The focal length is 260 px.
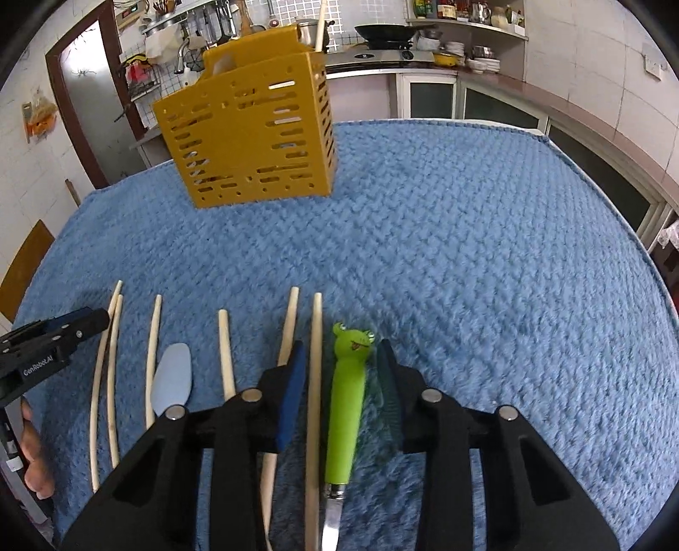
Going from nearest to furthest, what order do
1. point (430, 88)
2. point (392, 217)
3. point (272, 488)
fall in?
point (272, 488), point (392, 217), point (430, 88)

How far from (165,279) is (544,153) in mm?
505

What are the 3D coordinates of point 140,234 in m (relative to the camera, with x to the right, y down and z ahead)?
(-0.236, -0.053, 0.241)

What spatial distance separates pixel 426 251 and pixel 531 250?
0.091 meters

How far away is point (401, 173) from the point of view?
0.787 ft

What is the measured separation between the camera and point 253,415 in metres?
0.067

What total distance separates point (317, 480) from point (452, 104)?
141.4 centimetres

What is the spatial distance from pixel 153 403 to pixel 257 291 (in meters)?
0.105

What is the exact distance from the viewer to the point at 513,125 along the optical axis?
71.8 centimetres

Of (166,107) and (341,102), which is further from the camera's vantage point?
(341,102)

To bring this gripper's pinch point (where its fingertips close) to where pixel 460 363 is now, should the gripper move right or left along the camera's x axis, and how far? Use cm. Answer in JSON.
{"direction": "right", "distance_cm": 6.4}

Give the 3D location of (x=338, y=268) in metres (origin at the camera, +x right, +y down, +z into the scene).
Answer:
(-0.001, -0.007, 0.173)

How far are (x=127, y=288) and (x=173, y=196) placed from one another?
0.150 metres

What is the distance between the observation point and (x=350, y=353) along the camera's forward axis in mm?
116

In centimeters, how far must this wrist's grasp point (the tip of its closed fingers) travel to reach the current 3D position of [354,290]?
4.3

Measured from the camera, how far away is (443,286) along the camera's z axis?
156 mm

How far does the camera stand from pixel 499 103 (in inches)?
28.57

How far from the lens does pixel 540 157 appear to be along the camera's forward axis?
263mm

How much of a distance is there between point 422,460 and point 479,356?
0.064 m

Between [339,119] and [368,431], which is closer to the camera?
[368,431]

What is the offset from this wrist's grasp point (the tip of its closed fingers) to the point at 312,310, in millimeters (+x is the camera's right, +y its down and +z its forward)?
(-17, -18, 24)

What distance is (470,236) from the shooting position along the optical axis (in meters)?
0.180

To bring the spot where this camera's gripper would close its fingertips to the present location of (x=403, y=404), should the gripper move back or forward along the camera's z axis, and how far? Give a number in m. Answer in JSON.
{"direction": "back", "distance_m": 0.057}

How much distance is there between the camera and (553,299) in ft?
0.450

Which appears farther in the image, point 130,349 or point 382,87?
point 382,87

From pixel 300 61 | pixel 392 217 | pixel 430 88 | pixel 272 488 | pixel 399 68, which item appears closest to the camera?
pixel 272 488

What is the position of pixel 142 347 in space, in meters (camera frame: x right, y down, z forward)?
(-0.146, 0.051, 0.148)
